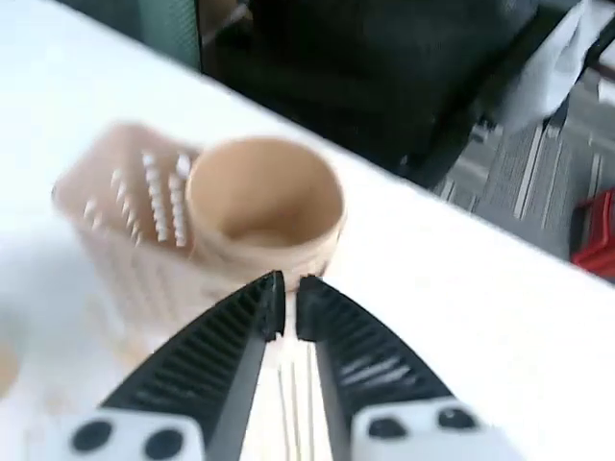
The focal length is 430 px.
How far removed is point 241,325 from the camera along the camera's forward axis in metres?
0.109

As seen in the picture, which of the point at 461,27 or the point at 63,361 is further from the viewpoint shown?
the point at 461,27

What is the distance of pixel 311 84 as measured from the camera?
0.721 metres

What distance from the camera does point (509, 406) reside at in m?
0.368

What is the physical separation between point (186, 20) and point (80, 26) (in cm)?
62.5

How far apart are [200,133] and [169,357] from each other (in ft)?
1.258

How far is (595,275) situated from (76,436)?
1.549 m

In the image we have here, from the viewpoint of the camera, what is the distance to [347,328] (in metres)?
0.108

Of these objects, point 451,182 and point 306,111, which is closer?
point 306,111

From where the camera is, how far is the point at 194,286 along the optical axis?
9.22 inches

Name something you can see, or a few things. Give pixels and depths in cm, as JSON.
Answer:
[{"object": "basket", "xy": [107, 210], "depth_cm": 26.4}]

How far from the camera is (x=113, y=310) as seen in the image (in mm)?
347

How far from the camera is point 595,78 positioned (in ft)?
5.816

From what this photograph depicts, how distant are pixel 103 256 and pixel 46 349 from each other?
137 mm

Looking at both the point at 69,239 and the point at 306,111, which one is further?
the point at 306,111

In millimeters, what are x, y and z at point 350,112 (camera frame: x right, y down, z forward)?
(56, -199, 730)

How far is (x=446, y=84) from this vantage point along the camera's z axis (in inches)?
23.95

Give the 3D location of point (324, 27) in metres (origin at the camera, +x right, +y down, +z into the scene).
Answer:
(0.010, -0.287, 0.613)
